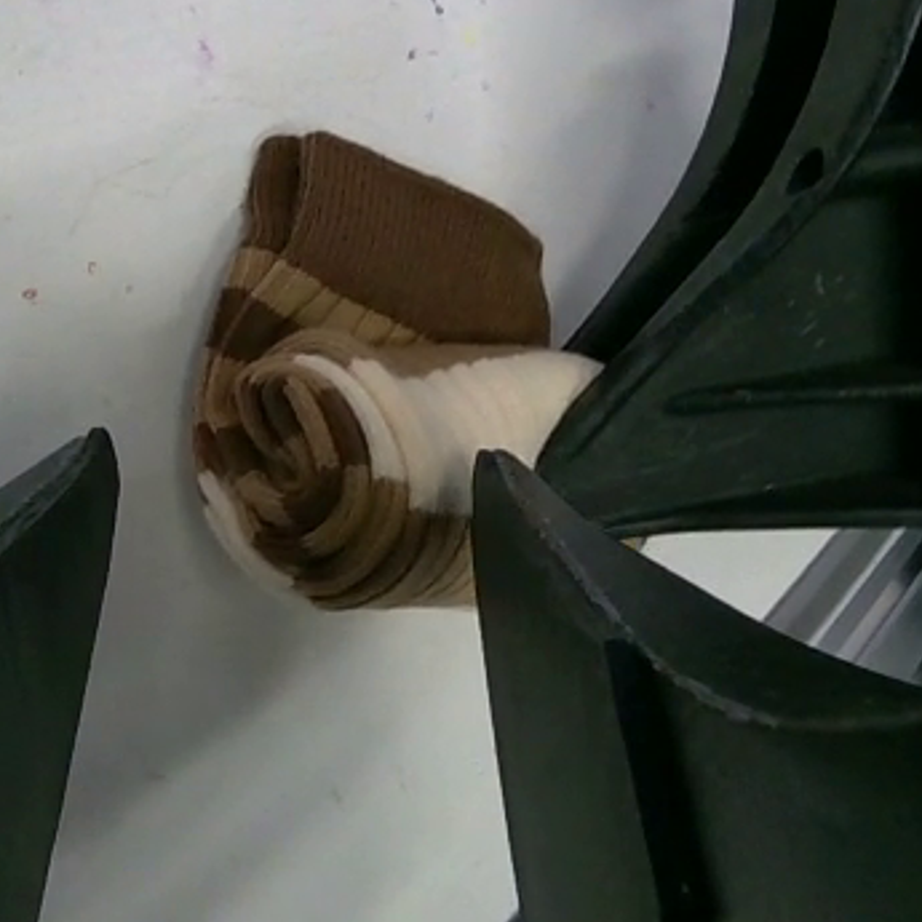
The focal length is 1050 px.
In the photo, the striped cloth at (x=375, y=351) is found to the right of the gripper.
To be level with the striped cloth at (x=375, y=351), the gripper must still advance 2.4 centimeters.
